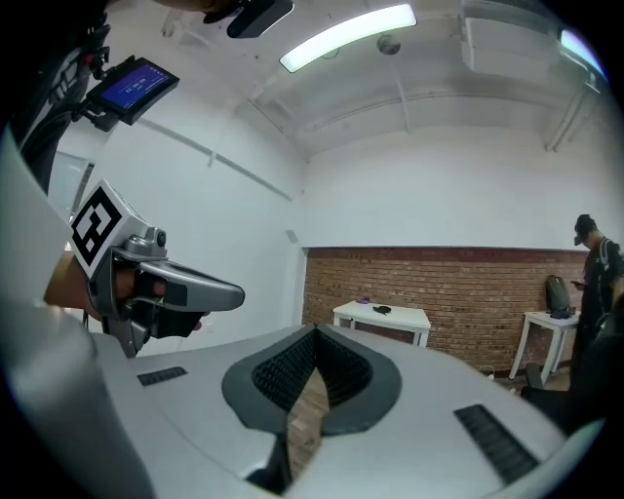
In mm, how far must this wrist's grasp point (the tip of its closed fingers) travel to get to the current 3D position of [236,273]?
1654

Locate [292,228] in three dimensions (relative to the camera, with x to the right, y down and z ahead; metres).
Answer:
(-0.346, -0.354, 2.171)

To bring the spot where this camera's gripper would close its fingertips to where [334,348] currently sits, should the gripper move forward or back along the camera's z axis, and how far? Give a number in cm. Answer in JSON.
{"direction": "back", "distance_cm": 2.3}

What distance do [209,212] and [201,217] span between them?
9.4 cm

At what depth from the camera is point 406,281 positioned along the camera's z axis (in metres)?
1.506

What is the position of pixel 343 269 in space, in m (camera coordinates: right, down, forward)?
(0.371, 0.234, 1.950)

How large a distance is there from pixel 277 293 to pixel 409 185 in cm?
222.1

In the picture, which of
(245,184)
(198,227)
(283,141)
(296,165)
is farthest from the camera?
(296,165)

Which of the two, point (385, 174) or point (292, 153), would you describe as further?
point (292, 153)

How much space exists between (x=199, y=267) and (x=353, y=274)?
1.730 meters

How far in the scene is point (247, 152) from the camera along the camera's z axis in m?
1.499

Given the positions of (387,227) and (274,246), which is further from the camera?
(274,246)

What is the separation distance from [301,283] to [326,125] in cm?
242.6

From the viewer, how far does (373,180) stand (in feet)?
5.670

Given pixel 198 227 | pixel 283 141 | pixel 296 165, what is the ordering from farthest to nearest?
pixel 296 165 > pixel 283 141 > pixel 198 227

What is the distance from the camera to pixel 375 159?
5.715 feet

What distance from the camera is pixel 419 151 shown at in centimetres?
142.2

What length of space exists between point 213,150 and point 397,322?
2.358 meters

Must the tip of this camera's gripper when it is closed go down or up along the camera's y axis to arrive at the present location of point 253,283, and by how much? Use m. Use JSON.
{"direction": "down", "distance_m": 0.324}

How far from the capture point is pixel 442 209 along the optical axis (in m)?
1.258

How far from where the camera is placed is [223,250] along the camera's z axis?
1.372m

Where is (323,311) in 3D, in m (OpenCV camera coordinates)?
(0.102, 0.849, 2.018)

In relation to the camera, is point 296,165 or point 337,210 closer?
point 337,210

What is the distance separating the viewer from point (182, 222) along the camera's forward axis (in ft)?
3.368

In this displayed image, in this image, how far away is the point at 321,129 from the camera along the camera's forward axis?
6.046 ft

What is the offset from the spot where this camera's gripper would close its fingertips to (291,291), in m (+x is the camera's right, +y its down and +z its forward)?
(-0.362, 0.534, 2.001)

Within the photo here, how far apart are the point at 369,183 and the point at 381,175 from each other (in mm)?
193
